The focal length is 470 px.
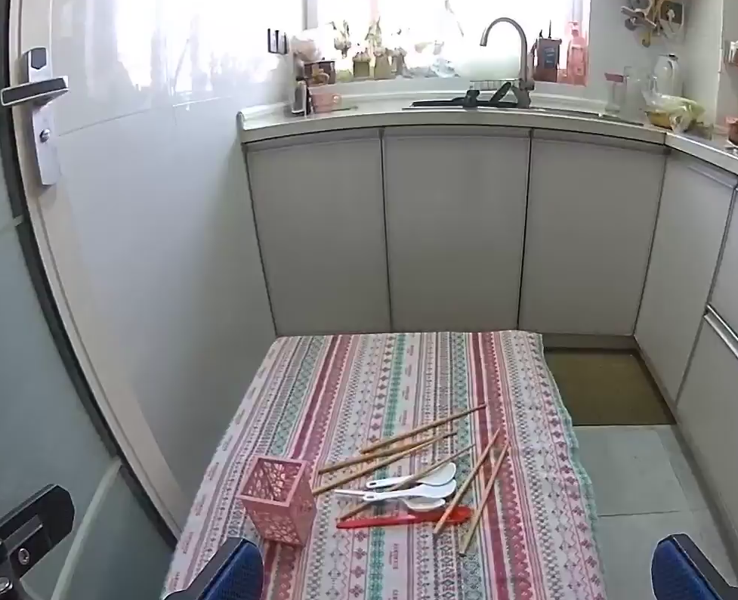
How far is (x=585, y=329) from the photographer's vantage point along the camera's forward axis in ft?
4.649

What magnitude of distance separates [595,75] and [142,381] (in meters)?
1.789

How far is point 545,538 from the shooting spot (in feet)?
1.744

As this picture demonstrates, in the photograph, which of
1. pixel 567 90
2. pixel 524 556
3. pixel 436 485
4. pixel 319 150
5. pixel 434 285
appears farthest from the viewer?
pixel 567 90

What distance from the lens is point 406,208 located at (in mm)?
1339

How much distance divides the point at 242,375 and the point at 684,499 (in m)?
1.256

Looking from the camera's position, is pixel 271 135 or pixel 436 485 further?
pixel 271 135

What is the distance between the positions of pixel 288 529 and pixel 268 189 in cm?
105.7

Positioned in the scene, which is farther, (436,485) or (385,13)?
(385,13)

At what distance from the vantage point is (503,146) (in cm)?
121.6

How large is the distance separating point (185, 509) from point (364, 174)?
38.45 inches

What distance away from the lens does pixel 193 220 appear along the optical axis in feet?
3.523

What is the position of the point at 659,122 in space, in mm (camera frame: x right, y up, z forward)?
(930, 673, 1290)

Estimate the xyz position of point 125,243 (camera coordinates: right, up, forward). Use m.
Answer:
(-0.474, 0.131, 0.817)

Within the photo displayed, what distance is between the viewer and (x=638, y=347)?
1.346 m

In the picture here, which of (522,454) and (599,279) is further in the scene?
(599,279)

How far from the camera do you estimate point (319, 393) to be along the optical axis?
2.915 feet

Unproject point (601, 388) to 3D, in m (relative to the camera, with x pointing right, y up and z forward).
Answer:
(0.713, -0.256, 1.284)

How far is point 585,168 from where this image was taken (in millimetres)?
1193

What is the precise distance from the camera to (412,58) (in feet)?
5.567

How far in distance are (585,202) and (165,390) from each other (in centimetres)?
120.0

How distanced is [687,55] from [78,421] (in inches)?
81.73

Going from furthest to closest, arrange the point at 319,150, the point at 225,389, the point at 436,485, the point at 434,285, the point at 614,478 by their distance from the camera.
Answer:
the point at 434,285, the point at 319,150, the point at 225,389, the point at 614,478, the point at 436,485
